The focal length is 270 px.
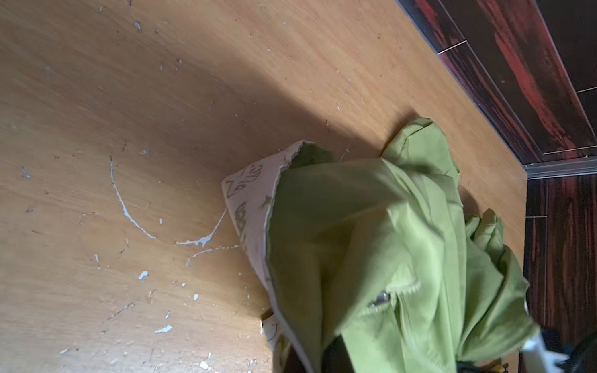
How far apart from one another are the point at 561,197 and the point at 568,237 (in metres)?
0.107

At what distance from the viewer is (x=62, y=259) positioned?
19.8 cm

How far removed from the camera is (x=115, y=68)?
22.5 cm

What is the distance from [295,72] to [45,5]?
211 millimetres

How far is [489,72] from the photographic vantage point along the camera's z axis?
0.539 meters

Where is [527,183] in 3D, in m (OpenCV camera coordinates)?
(0.661, -0.009, 0.738)

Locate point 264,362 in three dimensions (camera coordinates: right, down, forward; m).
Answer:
(-0.033, 0.163, 0.269)

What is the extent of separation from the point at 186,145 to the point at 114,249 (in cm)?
9.5

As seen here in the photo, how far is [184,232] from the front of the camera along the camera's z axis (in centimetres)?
24.1

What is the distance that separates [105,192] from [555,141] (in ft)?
3.024

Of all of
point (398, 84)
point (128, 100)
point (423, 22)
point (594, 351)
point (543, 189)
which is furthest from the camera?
point (543, 189)

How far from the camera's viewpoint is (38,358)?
0.187 meters

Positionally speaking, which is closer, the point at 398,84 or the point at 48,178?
the point at 48,178

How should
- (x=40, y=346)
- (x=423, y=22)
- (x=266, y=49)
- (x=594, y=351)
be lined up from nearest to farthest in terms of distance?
(x=40, y=346) < (x=266, y=49) < (x=423, y=22) < (x=594, y=351)

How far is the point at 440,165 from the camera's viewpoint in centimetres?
42.5

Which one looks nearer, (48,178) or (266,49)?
(48,178)

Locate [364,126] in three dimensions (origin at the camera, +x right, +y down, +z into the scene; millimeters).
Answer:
(96, -80, 378)

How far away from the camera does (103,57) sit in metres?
0.222

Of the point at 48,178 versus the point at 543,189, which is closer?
the point at 48,178

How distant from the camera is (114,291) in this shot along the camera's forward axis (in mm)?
211

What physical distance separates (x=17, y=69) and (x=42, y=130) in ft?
0.129

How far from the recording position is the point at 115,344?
0.209 metres

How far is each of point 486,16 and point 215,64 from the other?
47.3 centimetres
